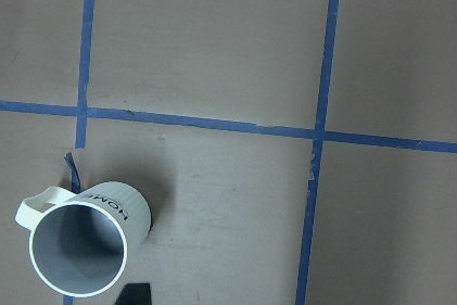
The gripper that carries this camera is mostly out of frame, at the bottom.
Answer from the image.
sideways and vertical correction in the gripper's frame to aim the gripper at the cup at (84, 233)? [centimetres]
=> left by 20; down by 10
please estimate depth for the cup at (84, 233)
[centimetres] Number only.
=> 51
